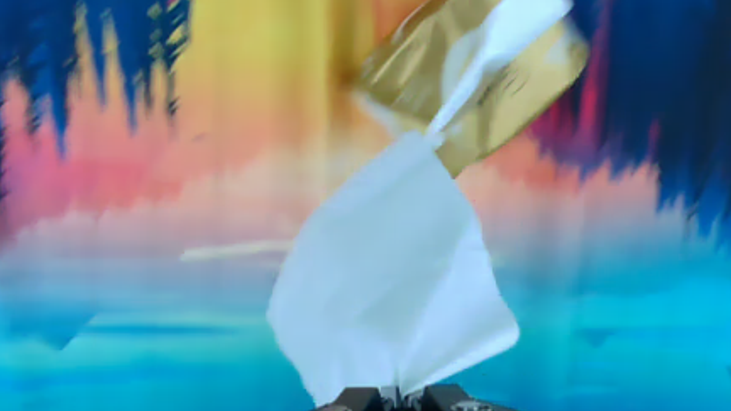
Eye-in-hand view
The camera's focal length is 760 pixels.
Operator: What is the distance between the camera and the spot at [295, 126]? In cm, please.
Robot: I'd estimate 51.3 centimeters.
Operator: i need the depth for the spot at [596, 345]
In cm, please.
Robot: Its depth is about 60.4 centimeters.
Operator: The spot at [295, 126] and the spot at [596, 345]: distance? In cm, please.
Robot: I get 29.9 centimeters.
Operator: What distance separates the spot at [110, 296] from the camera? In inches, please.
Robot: Estimated at 21.3 inches.
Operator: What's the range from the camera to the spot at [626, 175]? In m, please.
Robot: Maybe 0.556 meters.
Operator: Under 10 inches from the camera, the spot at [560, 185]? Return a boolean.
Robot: false
